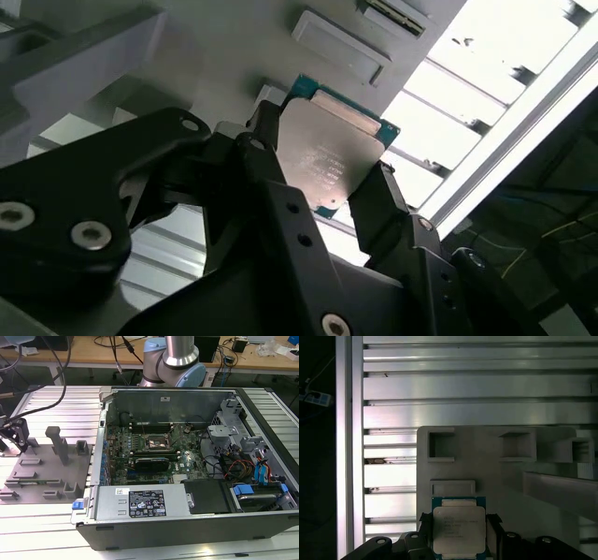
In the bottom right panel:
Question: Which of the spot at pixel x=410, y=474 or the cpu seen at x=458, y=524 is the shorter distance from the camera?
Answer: It looks like the cpu seen at x=458, y=524 is nearer.

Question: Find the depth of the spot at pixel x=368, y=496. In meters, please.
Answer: Close to 0.245 m.

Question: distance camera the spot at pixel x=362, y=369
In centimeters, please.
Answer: The camera is 25.2 cm from the spot at pixel x=362, y=369.

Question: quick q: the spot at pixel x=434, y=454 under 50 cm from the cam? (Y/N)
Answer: Y

